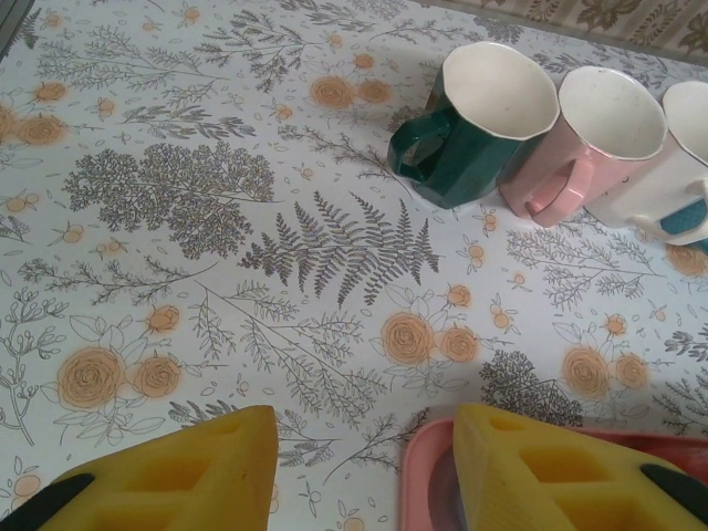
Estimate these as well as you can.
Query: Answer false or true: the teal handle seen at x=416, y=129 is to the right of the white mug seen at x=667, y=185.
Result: False
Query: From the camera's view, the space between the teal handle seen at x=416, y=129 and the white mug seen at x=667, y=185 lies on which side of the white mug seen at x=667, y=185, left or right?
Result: Left
